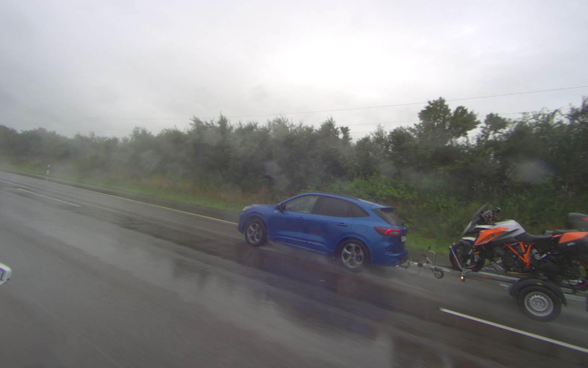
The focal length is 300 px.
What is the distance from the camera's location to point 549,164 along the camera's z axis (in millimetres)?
15386

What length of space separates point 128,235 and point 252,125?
1957cm

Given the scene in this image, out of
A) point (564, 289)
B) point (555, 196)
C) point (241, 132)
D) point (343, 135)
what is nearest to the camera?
point (564, 289)

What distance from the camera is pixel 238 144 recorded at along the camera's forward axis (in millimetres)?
24531

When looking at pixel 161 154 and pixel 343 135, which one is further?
pixel 161 154

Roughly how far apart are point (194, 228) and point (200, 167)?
1793cm

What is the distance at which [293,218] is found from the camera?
7.32 metres

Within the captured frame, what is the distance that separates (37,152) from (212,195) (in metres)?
37.0

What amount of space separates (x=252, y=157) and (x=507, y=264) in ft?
65.9

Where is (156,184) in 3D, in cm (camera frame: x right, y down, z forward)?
(-1238, -68, 2689)

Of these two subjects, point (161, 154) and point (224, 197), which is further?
point (161, 154)

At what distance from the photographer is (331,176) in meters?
20.6

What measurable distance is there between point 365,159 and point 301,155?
4.66 meters

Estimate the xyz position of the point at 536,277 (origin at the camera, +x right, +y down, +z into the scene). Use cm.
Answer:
(457, 155, 574)

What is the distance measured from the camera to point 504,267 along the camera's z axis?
537cm

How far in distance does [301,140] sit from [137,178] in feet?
55.5

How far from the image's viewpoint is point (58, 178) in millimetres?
28489

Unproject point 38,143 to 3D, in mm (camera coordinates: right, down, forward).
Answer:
(-37003, -6714, 43514)

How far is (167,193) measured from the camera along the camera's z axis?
80.8 feet

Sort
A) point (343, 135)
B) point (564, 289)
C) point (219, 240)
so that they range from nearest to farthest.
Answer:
point (564, 289)
point (219, 240)
point (343, 135)

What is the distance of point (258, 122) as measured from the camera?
86.1ft

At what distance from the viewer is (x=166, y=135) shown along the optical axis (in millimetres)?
29968

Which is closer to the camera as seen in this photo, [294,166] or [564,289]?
[564,289]
